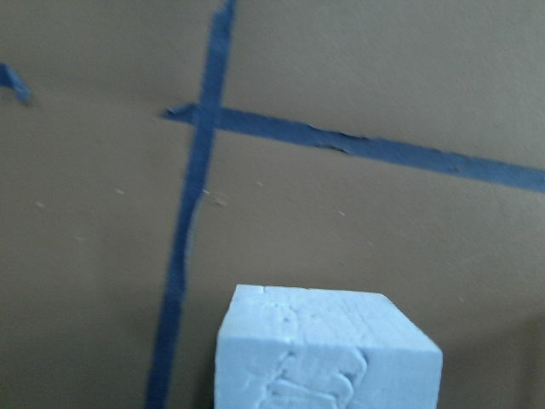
The point at (204, 327) is less than 10 cm from camera, true? No
I want to know how far the point at (189, 370) is from the point at (204, 327). 2.0 cm
Tell me how far into the scene the point at (378, 296) sits, measured from the camera. 16.9 cm
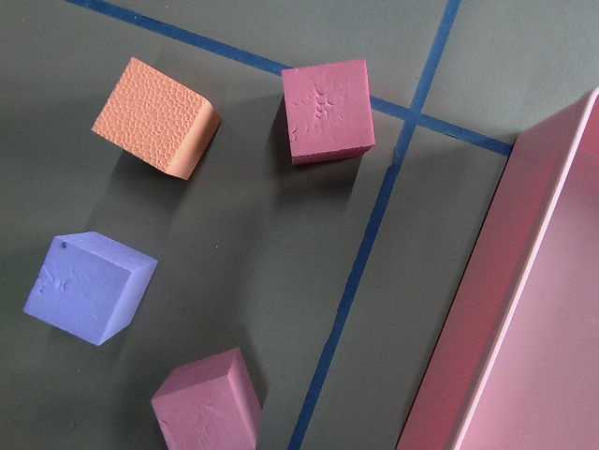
The point at (35, 250) is less than 80 cm from camera, true? Yes
I want to know how far the point at (35, 250) is from the point at (140, 405). 15.9 cm
Tell me how far into the scene the point at (140, 405) sits, measured from the camera. 37.0 cm
